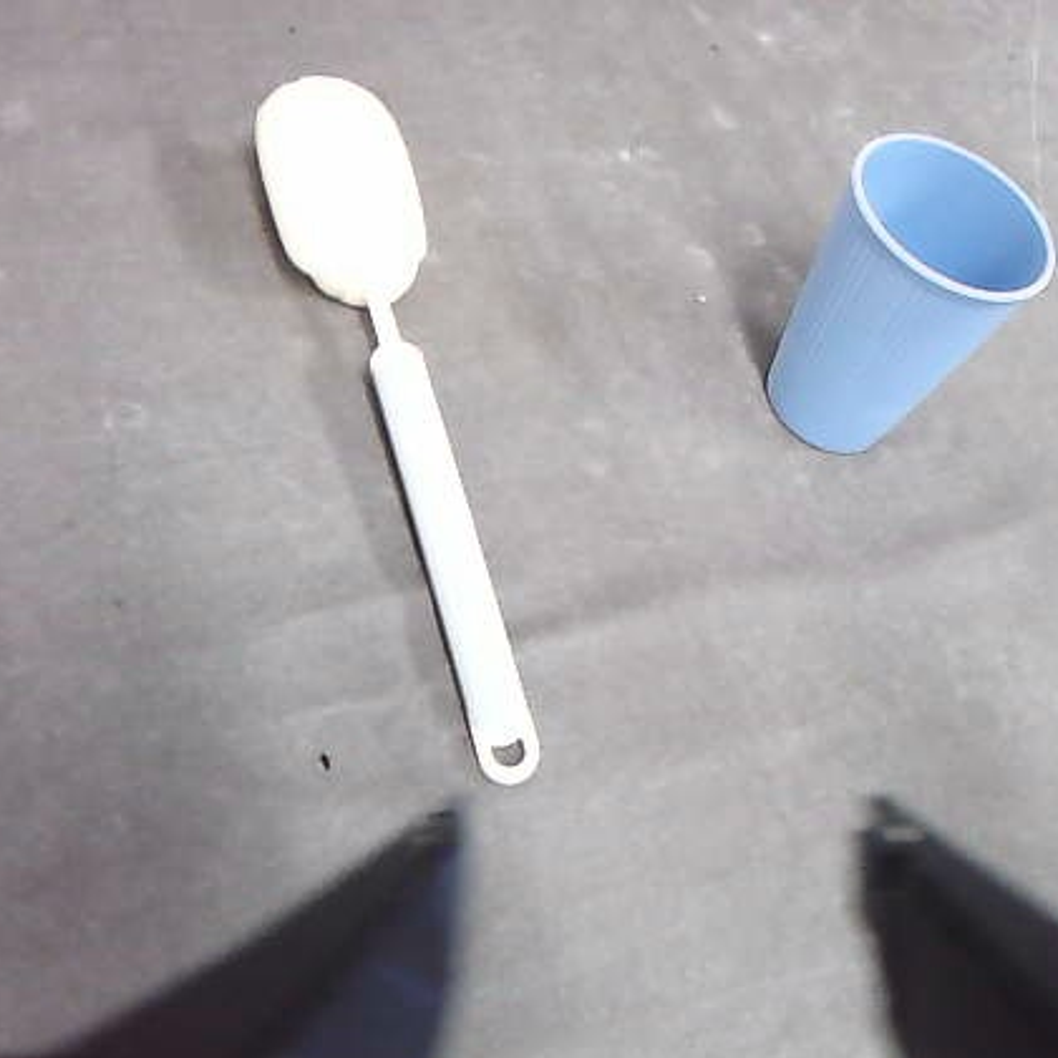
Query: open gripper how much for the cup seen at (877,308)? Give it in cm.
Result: approximately 7 cm
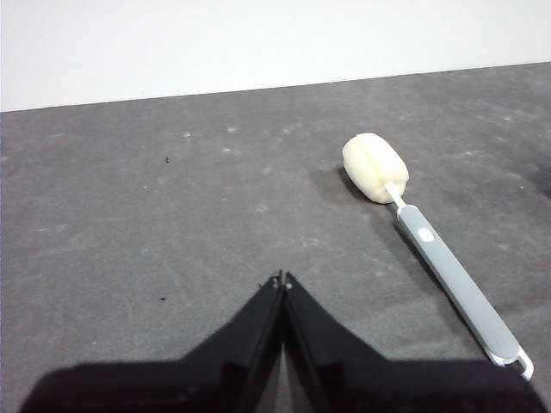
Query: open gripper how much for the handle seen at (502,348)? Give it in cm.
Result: approximately 2 cm
